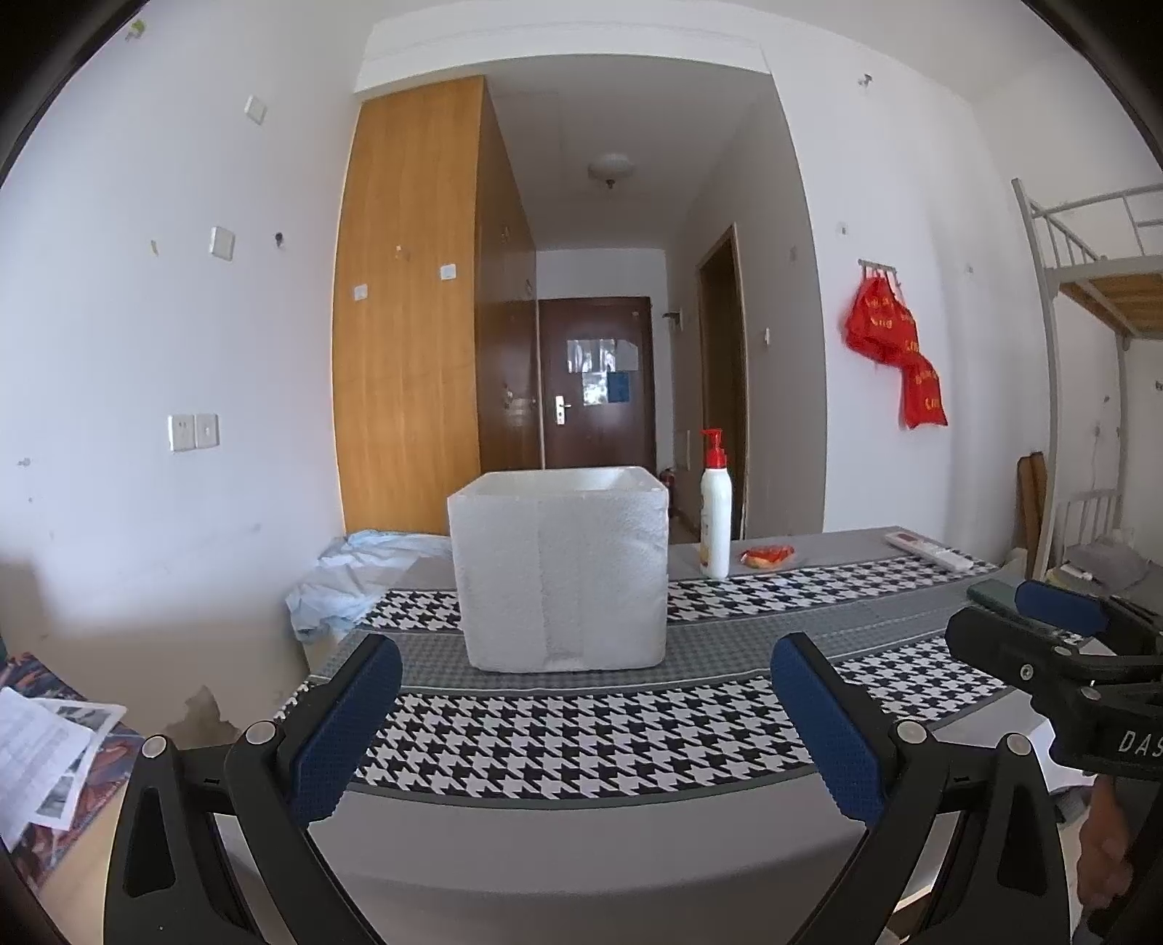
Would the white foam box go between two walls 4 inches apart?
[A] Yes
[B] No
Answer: [B]
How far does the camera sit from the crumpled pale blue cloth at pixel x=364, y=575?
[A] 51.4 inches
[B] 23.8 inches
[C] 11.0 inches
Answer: [A]
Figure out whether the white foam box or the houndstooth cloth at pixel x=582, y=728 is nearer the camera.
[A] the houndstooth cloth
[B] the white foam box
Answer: [A]
